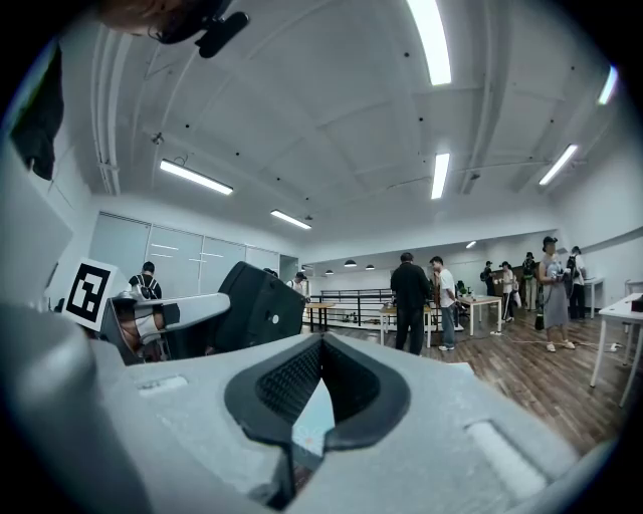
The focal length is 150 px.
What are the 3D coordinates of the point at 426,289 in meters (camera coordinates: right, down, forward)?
(1.546, 0.467, 2.023)

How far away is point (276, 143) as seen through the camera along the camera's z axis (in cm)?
218.3

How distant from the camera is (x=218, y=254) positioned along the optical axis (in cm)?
290.6

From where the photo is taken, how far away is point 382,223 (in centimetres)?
398.1

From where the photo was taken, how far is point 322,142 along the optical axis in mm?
2230

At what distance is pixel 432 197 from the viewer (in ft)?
7.46

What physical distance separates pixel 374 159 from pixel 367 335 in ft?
12.65

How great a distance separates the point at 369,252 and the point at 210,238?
389.9 cm

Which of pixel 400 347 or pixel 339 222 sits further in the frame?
pixel 339 222

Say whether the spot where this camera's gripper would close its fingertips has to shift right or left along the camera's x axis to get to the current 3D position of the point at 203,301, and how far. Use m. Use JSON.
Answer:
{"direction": "left", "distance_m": 0.118}

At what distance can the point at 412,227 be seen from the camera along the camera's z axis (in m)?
3.56

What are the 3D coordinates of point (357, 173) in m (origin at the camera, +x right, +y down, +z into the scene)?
(0.709, -1.861, 2.991)

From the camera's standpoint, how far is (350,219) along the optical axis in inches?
176.76

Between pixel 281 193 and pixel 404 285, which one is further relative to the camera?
pixel 281 193

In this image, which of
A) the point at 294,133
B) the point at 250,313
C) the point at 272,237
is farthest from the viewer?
the point at 272,237

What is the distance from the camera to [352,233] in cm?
440.9

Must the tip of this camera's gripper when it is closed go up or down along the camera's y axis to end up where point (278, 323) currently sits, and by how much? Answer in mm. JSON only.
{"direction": "down", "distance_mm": 42}

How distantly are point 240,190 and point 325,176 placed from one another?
78.76 inches

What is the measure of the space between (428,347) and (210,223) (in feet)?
16.60

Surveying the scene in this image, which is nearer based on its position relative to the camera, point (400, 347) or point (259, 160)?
point (400, 347)

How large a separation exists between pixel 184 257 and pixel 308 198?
3256mm

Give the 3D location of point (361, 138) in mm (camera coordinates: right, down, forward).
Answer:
(620, -2044, 2124)

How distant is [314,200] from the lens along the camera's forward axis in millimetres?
4042

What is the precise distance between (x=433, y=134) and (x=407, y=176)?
3.797 ft

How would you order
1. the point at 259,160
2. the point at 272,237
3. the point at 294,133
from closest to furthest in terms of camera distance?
the point at 294,133, the point at 259,160, the point at 272,237

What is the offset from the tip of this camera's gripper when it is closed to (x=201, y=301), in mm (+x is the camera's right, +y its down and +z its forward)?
(-119, -9, 21)

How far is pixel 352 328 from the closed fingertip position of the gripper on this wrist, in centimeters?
438.9
